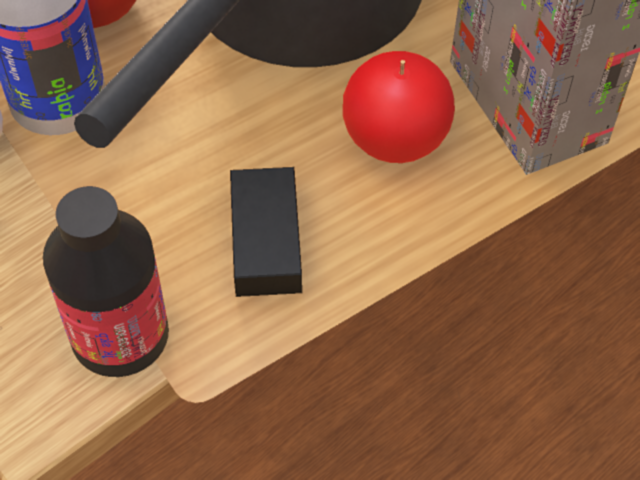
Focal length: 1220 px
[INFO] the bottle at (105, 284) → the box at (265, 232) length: 12.9 cm
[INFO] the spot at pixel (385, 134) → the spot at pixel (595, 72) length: 12.5 cm
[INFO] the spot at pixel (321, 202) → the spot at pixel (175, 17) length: 14.5 cm
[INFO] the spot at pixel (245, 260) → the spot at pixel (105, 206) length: 12.3 cm
